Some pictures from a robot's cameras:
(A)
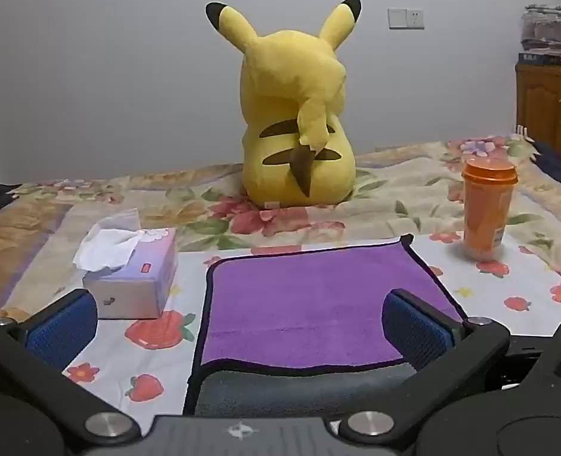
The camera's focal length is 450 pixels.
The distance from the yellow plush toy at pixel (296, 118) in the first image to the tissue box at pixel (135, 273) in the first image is 49.7 centimeters.
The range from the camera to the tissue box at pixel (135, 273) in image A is 49.4 centimeters.
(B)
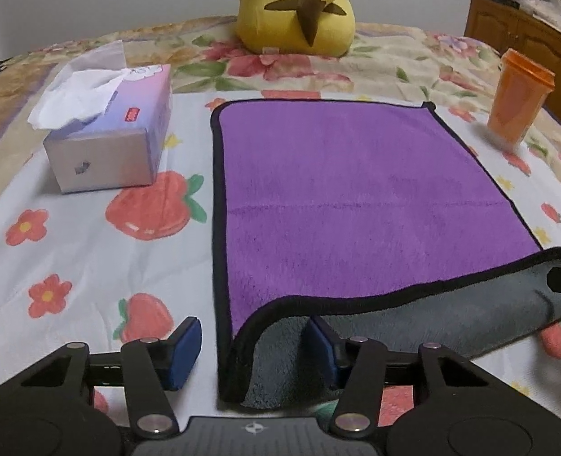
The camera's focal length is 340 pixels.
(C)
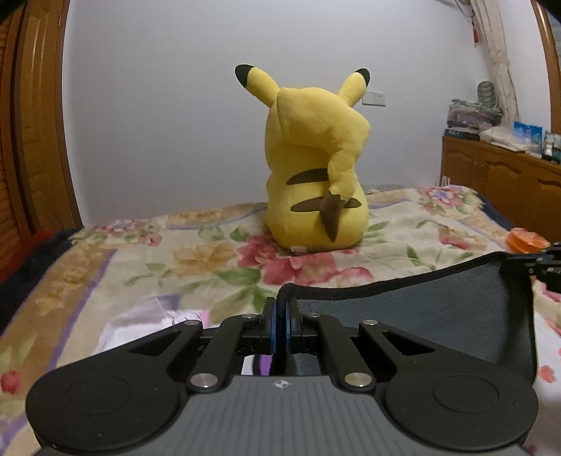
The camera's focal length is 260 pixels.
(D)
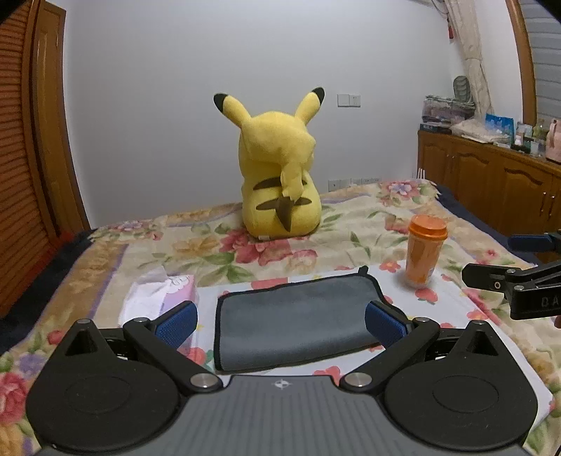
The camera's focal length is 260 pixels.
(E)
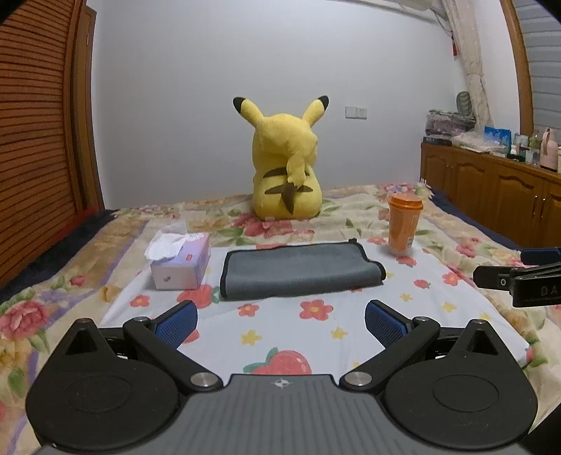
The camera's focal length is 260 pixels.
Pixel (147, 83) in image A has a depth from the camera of 175.2 centimeters.
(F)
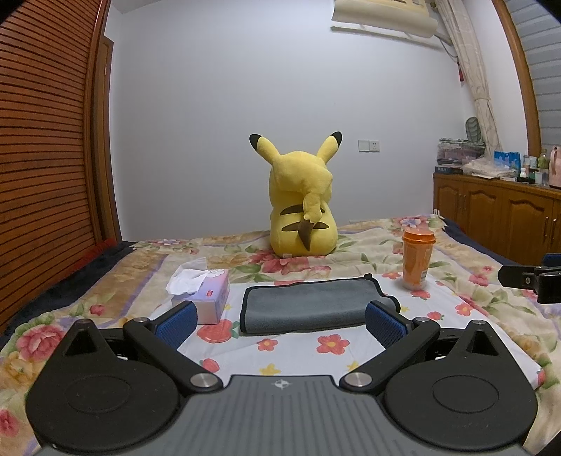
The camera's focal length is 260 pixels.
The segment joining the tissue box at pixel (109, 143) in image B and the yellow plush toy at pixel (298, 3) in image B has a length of 45.0 centimeters.
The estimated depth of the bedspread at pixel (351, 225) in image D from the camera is 79.8 centimeters.
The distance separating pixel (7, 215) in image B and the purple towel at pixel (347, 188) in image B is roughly 30.2 centimeters.
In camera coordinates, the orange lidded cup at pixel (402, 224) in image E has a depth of 54.1 centimeters.
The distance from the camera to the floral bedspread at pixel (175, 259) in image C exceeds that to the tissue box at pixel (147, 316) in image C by 31.5 centimeters.
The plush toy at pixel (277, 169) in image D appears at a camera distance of 68.7 centimeters.
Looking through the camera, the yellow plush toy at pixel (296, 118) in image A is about 86.1 centimeters away.
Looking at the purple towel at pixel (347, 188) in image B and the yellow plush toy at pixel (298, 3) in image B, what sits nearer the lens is the purple towel.
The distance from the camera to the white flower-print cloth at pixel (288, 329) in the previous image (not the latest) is 37.2 centimeters.
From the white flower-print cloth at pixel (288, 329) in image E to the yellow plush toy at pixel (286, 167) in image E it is 58.1 centimeters.
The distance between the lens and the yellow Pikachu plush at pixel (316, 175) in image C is 52.1 centimeters.
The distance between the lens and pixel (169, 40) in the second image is 65.6 centimeters.
